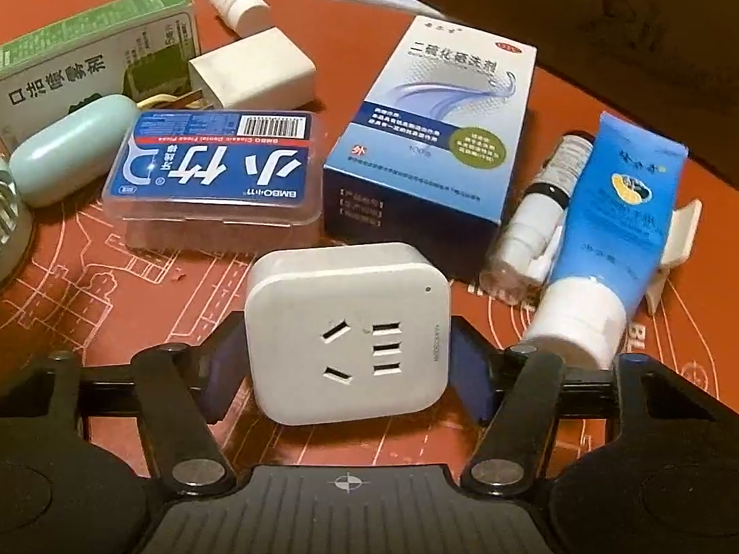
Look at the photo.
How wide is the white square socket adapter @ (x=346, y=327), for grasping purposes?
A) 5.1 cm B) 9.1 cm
A
